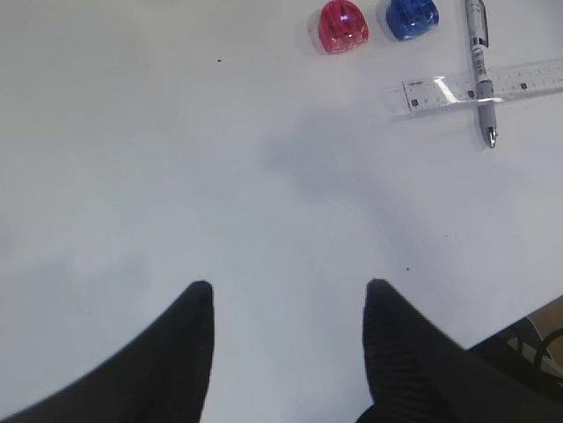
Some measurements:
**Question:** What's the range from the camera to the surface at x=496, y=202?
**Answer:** 34.2 centimetres

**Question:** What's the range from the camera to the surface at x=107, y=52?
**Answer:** 35.9 centimetres

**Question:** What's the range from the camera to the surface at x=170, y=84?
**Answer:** 35.5 centimetres

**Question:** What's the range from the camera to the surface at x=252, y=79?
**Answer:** 35.8 centimetres

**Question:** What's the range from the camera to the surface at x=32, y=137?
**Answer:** 34.1 centimetres

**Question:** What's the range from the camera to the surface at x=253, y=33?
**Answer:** 36.8 centimetres

